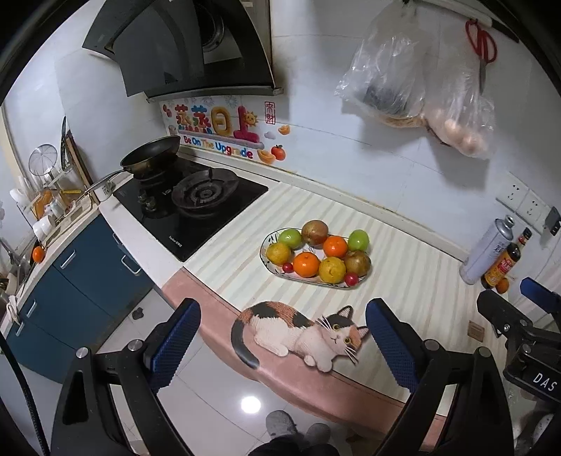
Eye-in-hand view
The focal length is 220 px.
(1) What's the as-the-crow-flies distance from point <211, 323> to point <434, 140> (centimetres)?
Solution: Close to 69.3 centimetres.
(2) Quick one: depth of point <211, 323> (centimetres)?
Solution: About 43.9 centimetres from the camera.
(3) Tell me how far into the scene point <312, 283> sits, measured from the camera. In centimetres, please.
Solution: That's 50.7 centimetres.
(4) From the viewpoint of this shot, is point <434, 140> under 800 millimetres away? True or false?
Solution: True.
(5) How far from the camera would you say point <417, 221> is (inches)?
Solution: It's 22.7 inches away.
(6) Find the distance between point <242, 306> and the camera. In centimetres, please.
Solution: Depth: 47.0 centimetres.
